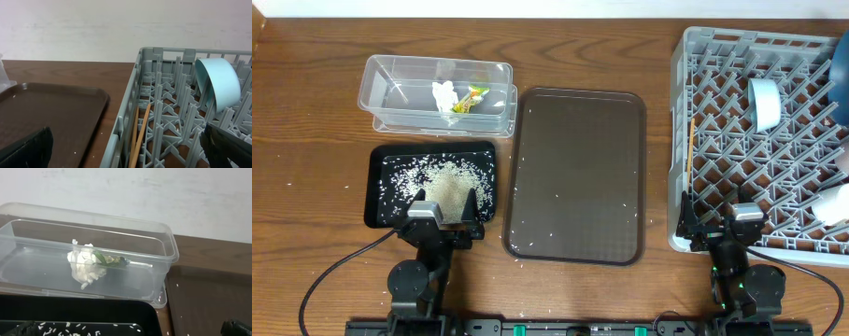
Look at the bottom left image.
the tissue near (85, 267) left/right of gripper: left
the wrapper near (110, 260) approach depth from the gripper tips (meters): 0.199
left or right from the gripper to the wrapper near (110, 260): left
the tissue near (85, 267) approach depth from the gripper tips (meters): 0.202
